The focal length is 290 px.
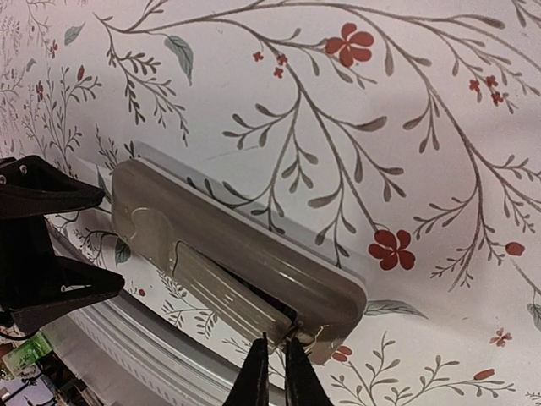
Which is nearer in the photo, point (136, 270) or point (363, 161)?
point (363, 161)

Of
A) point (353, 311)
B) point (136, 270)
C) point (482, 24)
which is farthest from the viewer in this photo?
point (136, 270)

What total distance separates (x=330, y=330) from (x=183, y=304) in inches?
4.14

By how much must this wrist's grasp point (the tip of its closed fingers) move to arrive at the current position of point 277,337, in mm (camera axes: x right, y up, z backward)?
(1, 1, -7)

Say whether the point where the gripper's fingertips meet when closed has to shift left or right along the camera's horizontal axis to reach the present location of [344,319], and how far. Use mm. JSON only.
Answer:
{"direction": "right", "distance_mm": 24}

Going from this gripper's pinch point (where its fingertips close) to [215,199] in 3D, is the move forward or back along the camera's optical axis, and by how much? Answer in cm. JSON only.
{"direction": "forward", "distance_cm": 3.3}

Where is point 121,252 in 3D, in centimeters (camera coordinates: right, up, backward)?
(-10.5, -3.6, -18.1)

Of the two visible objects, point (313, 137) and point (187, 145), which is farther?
point (187, 145)

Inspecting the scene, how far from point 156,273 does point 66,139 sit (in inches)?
4.78

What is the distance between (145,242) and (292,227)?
0.223 feet

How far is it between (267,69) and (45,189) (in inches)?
6.03

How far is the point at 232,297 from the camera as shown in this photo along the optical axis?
10.6cm

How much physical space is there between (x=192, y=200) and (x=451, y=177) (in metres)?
0.098

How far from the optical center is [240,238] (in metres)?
0.107

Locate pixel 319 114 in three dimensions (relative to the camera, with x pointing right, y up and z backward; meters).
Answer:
(0.016, 0.030, -0.095)

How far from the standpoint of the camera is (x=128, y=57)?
0.407ft

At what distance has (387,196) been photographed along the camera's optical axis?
3.72 inches

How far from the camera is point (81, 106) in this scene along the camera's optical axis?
154mm

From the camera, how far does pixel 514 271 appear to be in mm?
80

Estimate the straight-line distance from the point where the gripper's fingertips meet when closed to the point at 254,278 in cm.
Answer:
2.7

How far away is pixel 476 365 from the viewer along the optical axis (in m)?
0.096

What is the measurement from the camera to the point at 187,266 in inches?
4.51

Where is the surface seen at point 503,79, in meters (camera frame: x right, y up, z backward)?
(0.073, 0.038, -0.064)

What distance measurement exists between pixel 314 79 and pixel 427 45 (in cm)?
4.0

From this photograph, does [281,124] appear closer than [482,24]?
No

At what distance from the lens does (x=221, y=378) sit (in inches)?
7.17

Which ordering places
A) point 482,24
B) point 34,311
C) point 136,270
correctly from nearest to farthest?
1. point 482,24
2. point 34,311
3. point 136,270
